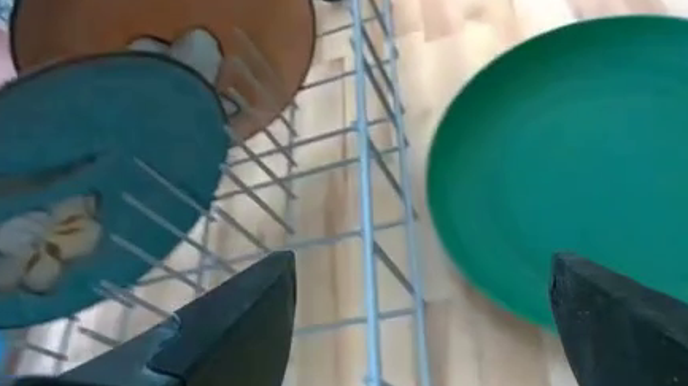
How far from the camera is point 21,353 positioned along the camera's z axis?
488 millimetres

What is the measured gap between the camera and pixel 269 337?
0.285 feet

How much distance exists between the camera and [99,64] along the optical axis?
288mm

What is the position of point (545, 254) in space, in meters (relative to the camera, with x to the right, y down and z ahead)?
(0.138, 0.042, 0.342)

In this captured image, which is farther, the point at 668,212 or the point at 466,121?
the point at 466,121

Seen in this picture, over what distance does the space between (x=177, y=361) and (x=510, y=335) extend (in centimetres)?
30.4

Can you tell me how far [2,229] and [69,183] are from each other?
0.04 meters

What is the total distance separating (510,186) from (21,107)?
1.024ft

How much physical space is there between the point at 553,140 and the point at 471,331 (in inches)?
6.20

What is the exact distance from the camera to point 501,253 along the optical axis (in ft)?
1.16

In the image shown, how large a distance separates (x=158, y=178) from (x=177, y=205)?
0.04 meters

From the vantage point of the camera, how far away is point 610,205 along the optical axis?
0.34m

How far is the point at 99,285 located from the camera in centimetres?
40.7

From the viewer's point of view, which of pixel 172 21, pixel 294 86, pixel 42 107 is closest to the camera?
pixel 42 107

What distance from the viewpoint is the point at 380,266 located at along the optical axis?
1.293 ft

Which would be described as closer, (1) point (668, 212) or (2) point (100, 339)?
(1) point (668, 212)

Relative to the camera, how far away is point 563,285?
98 millimetres

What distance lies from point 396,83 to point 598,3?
192 millimetres

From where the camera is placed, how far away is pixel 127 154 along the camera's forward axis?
35.8 cm

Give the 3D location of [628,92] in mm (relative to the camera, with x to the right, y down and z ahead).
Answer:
(215, -76, 372)

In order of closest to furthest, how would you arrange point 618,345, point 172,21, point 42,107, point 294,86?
point 618,345 < point 42,107 < point 172,21 < point 294,86

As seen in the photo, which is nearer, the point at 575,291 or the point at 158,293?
the point at 575,291

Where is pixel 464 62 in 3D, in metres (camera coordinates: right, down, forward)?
(0.111, -0.120, 0.464)
